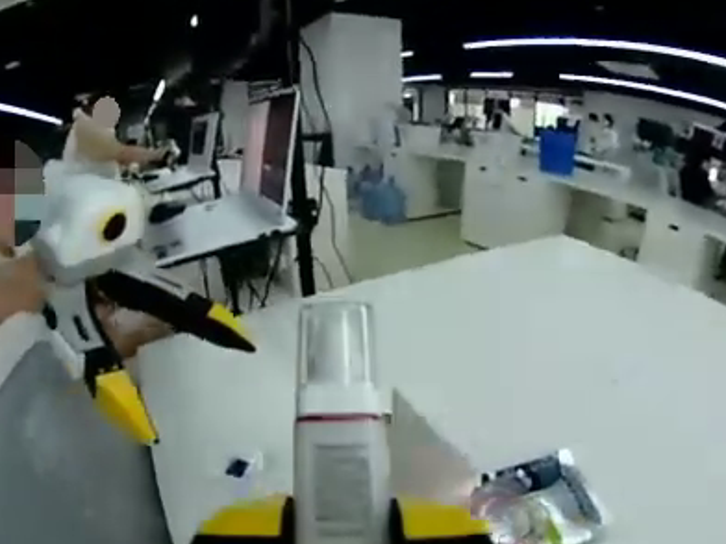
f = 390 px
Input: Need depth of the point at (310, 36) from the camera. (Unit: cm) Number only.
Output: 424.4
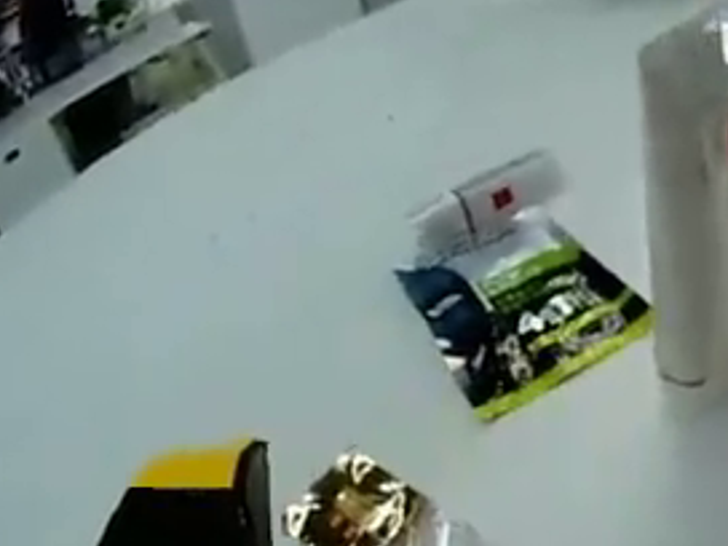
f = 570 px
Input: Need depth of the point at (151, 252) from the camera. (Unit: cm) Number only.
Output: 57.7
